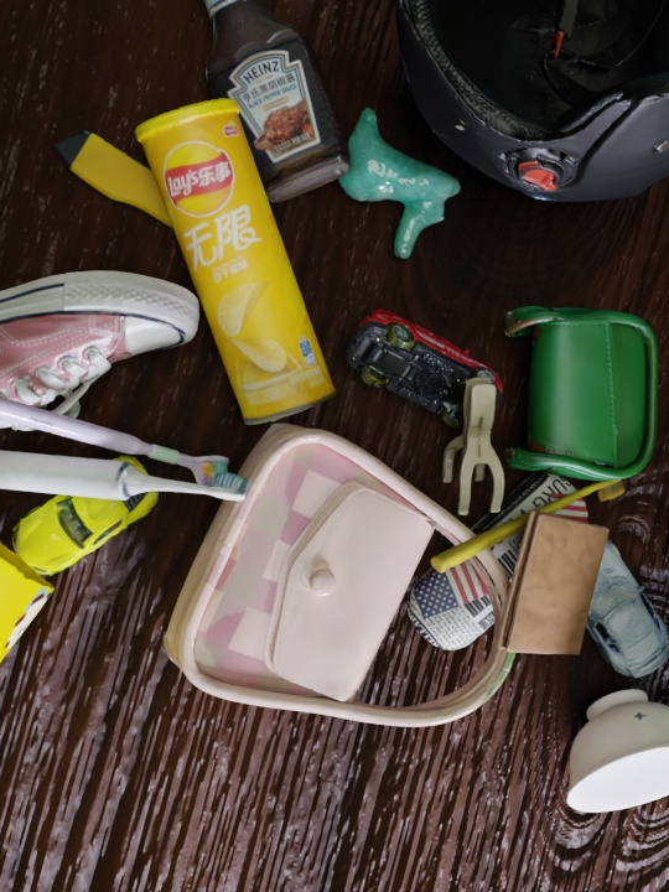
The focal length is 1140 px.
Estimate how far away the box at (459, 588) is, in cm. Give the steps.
Edges: (418, 633), (573, 487)
True size across the line of sight ≈ 16.2 cm
Apparent size = √((573 - 418)² + (633 - 487)²) = 213 px
Depth = focal length × true size / apparent size = 1140 × 16.2 / 213 = 86.7 cm
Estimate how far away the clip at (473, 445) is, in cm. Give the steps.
Edges: (479, 376), (490, 512)
True size across the line of sight ≈ 9.9 cm
Apparent size = √((490 - 479)² + (512 - 376)²) = 136 px
Depth = focal length × true size / apparent size = 1140 × 9.9 / 136 = 83.0 cm
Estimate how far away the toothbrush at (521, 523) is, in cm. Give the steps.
Edges: (430, 566), (621, 481)
True size across the line of sight ≈ 15.2 cm
Apparent size = √((621 - 430)² + (566 - 481)²) = 209 px
Depth = focal length × true size / apparent size = 1140 × 15.2 / 209 = 82.9 cm
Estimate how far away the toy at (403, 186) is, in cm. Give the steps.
Edges: (348, 140), (443, 219)
True size across the line of sight ≈ 9.2 cm
Apparent size = √((443 - 348)² + (219 - 140)²) = 124 px
Depth = focal length × true size / apparent size = 1140 × 9.2 / 124 = 84.6 cm
